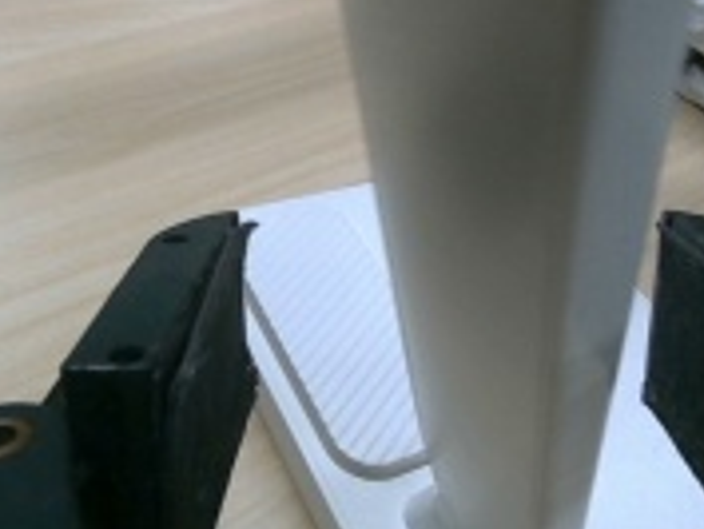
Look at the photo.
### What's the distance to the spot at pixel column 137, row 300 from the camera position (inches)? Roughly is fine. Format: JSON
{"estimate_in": 3}

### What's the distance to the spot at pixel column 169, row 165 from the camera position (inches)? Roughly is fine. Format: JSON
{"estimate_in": 12}

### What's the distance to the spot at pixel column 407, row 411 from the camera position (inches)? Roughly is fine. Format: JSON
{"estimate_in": 8}

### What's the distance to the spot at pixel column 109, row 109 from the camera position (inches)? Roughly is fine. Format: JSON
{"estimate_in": 12}

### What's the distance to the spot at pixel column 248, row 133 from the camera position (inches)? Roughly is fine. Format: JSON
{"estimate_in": 12}

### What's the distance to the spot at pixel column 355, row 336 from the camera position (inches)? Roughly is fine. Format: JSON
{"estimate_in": 9}

